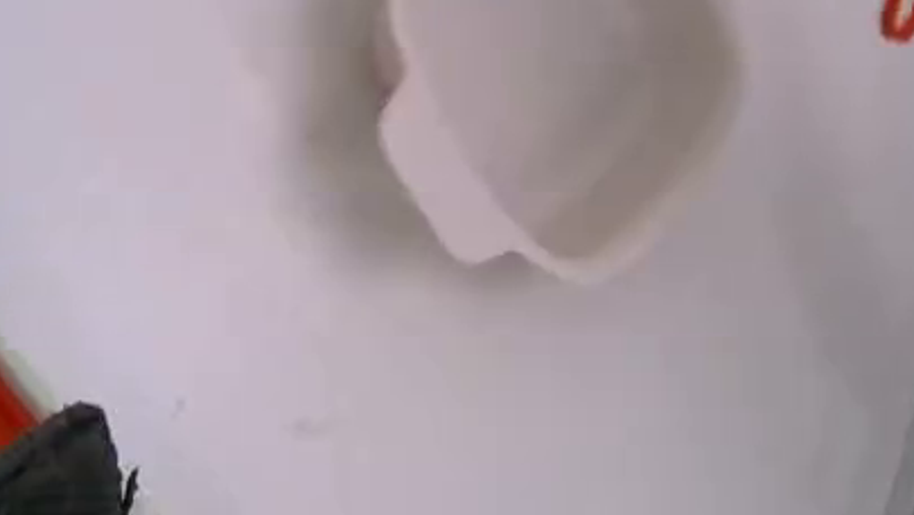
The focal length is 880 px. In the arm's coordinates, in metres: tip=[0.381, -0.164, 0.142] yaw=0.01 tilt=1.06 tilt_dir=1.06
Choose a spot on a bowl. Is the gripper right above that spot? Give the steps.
Bowl: at (560, 62)
Spot straight below the gripper: (74, 479)
Gap right in the image ≈ 0.166 m
Gap up in the image ≈ 0.170 m
Image right, in the arm's axes = (cos(yaw), sin(yaw)) = (cos(0.01), sin(0.01)) = (1.000, 0.010)
Image up, in the arm's axes = (-sin(yaw), cos(yaw)) = (-0.010, 1.000)
Move = gap right × image right + gap up × image up = 0.166 × (1.000, 0.010) + 0.170 × (-0.010, 1.000) = (0.164, 0.172) m
New position = tip + move = (0.381, -0.164) + (0.164, 0.172) = (0.545, 0.008) m
Length of the move = √(0.164² + 0.172²) = 0.238 m
Lined up (within 0.02 m)? 0.238 ≥ 0.02, so no
